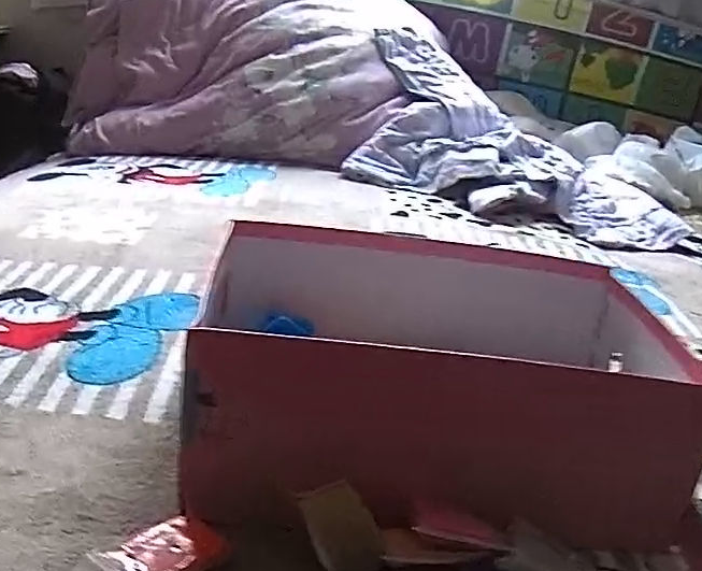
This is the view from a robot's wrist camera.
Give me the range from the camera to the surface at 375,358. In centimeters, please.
around 37.3 centimeters
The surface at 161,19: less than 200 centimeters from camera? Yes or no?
yes
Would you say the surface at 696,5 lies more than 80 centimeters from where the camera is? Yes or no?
yes
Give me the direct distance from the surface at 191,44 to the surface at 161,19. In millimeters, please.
around 86 millimeters
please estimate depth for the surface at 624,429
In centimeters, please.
around 39.1 centimeters
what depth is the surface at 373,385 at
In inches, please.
around 14.8 inches
